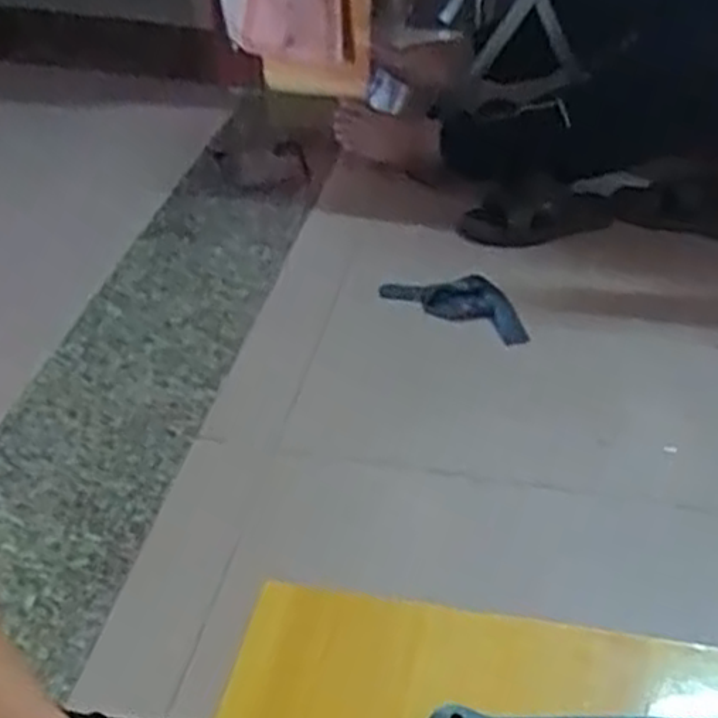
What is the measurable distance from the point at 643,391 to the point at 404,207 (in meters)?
0.632

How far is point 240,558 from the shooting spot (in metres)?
1.465

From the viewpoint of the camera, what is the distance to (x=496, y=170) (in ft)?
5.561

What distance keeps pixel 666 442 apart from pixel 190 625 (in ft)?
2.409

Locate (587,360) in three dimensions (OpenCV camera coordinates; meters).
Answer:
(0.331, 0.002, 1.410)

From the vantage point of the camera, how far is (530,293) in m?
1.527

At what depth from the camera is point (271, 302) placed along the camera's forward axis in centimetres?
160.7

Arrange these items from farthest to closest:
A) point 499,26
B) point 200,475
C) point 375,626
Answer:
point 499,26 → point 200,475 → point 375,626

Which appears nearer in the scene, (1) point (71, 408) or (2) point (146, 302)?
(1) point (71, 408)

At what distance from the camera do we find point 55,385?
1.363 meters

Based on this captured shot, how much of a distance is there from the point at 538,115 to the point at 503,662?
4.473ft

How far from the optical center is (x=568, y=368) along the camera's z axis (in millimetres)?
1409

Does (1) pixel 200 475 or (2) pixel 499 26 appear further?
(2) pixel 499 26

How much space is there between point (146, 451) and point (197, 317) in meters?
0.291

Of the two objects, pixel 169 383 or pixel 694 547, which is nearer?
pixel 694 547

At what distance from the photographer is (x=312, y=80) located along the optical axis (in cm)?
201.9

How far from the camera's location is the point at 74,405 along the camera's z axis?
1331 mm

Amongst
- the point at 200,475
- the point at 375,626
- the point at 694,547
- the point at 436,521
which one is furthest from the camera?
the point at 200,475

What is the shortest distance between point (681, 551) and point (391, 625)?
0.907 m

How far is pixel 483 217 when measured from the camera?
1725 mm

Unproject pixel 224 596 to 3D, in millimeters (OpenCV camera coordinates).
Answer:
(-197, 351, 1456)

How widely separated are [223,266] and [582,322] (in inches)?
22.37

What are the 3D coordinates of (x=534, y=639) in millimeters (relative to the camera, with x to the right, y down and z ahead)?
(75, 119, 409)
